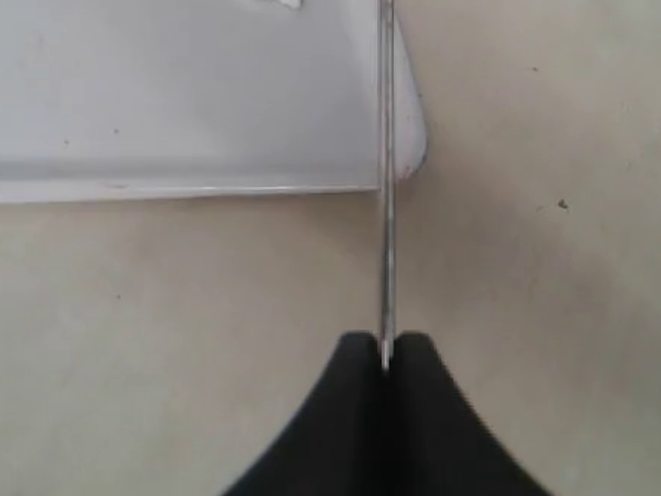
**Tell me the distance from the viewpoint to point column 69, row 198.
[A] 14.1 centimetres
[B] 22.0 centimetres**
B

**How far away from the viewer does point column 419, row 394 sit?
[A] 13.4 centimetres
[B] 18.8 centimetres
[C] 6.8 centimetres
[D] 9.5 centimetres**
D

**How far is point column 82, row 311 from where the picture was taken?
[A] 15.6 centimetres
[B] 7.9 centimetres
[C] 22.0 centimetres
[D] 11.1 centimetres**
C

